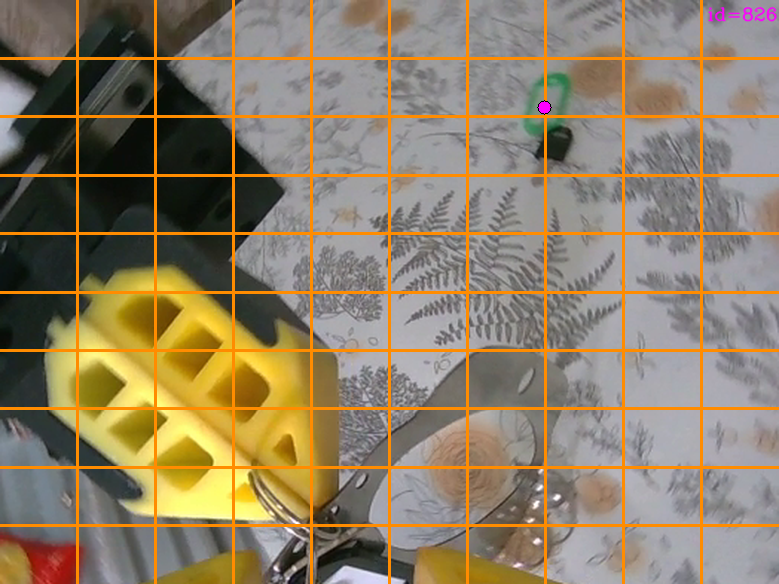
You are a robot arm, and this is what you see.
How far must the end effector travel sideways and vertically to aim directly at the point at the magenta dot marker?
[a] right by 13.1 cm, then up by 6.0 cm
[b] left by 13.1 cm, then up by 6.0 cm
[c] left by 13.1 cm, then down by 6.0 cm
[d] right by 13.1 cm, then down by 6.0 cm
a
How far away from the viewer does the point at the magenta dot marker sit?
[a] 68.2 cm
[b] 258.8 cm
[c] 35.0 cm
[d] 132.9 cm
c
